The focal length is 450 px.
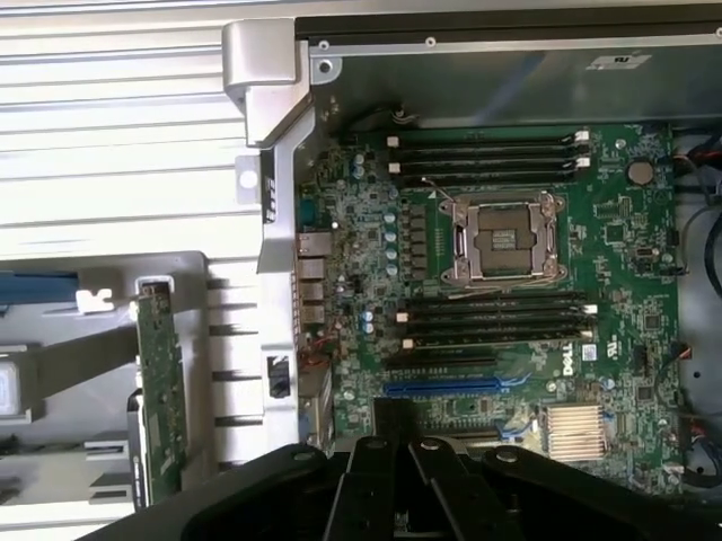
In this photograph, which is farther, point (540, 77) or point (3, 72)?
point (3, 72)

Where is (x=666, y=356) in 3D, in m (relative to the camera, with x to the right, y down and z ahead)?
(0.250, 0.067, 0.362)

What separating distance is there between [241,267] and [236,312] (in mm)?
39

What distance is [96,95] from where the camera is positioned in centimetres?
37.6

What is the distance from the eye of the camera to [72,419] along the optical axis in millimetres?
373

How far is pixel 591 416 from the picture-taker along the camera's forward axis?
14.04 inches

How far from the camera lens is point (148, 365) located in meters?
0.302

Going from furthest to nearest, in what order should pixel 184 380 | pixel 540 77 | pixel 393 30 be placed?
pixel 184 380 → pixel 540 77 → pixel 393 30

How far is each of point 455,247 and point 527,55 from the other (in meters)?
0.159

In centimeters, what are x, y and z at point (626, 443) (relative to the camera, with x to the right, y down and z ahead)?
(21.7, 13.8, 36.2)

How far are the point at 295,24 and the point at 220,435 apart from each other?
322mm

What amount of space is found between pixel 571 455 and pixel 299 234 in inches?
11.00

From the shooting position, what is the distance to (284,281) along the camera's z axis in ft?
0.679

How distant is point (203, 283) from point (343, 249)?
12.3 centimetres

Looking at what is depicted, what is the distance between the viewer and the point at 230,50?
209 mm

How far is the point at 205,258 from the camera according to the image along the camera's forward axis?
378 millimetres

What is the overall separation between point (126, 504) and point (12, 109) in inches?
13.84

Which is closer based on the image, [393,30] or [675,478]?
[393,30]

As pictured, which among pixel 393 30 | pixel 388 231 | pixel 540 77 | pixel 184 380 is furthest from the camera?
pixel 184 380

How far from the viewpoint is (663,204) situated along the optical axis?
0.358m

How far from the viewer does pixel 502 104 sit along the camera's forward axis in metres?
0.309

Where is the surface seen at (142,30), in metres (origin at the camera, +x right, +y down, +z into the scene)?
(-0.185, -0.207, 0.373)

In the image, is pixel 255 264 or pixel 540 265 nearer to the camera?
pixel 540 265
